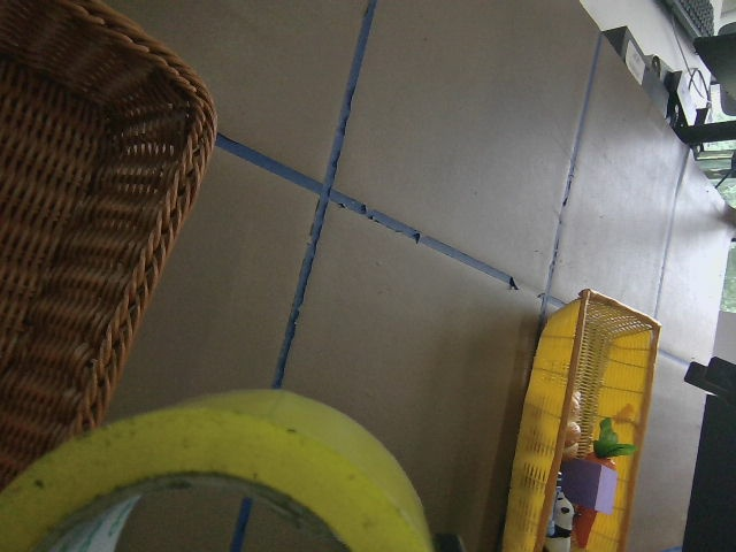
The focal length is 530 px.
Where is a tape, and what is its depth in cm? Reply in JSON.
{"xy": [277, 445], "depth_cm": 11.9}
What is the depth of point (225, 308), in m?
0.405
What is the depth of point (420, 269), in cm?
55.1
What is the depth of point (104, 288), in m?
0.301
